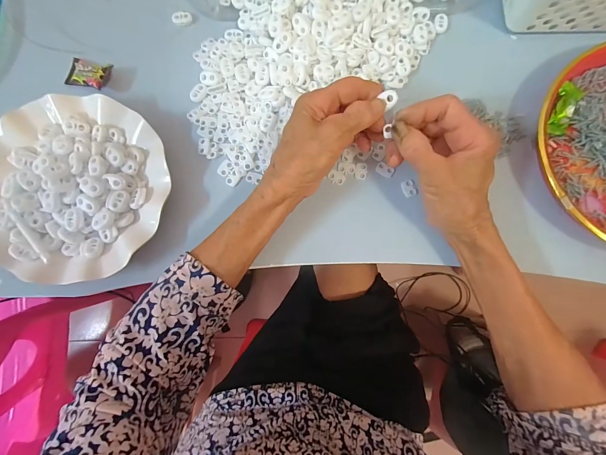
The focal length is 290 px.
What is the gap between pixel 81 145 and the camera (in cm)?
28.5

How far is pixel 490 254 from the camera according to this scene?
0.246m

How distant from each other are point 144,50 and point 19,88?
0.451 feet

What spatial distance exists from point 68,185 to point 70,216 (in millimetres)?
30

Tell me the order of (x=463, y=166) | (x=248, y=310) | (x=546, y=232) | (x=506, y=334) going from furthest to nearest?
(x=248, y=310) > (x=546, y=232) > (x=506, y=334) > (x=463, y=166)

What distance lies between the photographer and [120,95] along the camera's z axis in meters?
0.321

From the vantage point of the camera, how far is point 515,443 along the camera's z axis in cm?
28.7

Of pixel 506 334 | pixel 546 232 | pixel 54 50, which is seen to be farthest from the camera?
pixel 54 50

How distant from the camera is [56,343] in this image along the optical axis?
593 millimetres

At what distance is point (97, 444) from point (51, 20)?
433mm

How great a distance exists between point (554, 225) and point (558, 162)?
6.6 centimetres

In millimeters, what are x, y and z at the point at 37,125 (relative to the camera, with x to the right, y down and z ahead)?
(-263, -101, 289)

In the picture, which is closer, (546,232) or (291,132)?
(291,132)

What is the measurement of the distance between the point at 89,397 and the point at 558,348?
375 mm

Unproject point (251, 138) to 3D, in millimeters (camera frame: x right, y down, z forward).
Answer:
(-54, -94, 308)

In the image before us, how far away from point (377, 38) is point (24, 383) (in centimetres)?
78.7

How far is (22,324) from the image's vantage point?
0.464m

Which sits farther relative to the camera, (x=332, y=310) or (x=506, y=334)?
(x=332, y=310)

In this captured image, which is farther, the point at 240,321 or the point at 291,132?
the point at 240,321

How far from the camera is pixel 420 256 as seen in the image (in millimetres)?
299

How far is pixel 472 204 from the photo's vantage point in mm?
234

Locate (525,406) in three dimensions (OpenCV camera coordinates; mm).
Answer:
(196, 158, 257)

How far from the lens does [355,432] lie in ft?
1.129
